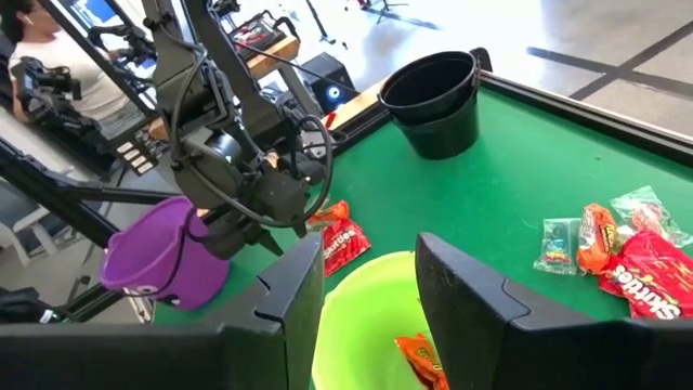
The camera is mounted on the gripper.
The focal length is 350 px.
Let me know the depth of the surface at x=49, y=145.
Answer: approximately 177 cm
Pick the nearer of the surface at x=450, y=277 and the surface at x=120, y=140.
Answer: the surface at x=450, y=277
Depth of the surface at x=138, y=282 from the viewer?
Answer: approximately 47 cm
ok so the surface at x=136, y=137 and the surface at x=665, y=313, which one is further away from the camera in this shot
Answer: the surface at x=136, y=137
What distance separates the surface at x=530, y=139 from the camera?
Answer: approximately 51 cm
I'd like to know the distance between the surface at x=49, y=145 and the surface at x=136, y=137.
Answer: approximately 49 cm
